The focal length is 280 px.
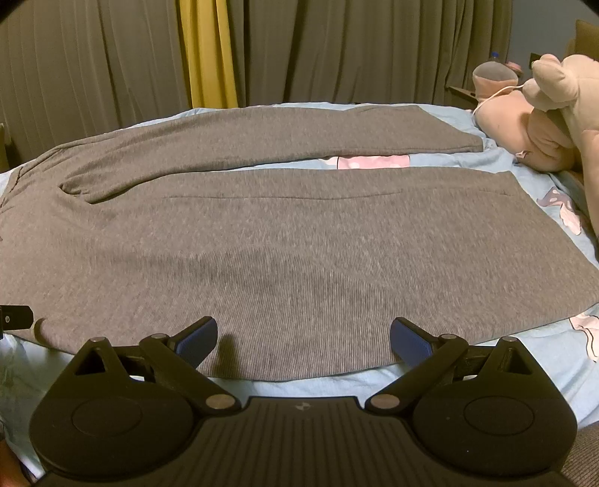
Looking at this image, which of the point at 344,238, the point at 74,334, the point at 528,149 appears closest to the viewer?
the point at 74,334

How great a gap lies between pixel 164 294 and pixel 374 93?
1263 mm

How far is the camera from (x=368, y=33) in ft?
2.929

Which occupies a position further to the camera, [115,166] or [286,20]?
[286,20]

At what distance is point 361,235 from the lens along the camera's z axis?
20.0 cm

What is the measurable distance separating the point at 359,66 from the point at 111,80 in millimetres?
1130

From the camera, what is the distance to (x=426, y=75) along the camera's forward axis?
3.265ft

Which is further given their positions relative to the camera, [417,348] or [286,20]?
[286,20]

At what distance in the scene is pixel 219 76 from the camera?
951mm

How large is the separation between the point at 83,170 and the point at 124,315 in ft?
0.817

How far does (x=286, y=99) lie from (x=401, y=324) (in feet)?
4.044

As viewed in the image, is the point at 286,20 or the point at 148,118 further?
the point at 148,118

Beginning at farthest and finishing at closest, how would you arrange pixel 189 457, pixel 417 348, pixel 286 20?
pixel 286 20 > pixel 417 348 > pixel 189 457

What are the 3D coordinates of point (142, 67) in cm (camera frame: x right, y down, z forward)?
(-69.8, -82.7, 86.3)

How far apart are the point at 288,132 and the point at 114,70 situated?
47.17 inches

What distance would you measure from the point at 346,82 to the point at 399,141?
972 millimetres

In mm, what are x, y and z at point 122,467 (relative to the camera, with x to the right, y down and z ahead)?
(-32, 37, 32)

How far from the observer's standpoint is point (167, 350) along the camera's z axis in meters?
0.080

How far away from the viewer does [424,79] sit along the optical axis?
1.008 meters

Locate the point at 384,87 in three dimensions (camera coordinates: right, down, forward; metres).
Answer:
(0.363, -0.767, 1.056)

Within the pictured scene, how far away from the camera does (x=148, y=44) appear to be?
2.621 ft

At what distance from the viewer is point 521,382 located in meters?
0.052

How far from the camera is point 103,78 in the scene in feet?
2.738
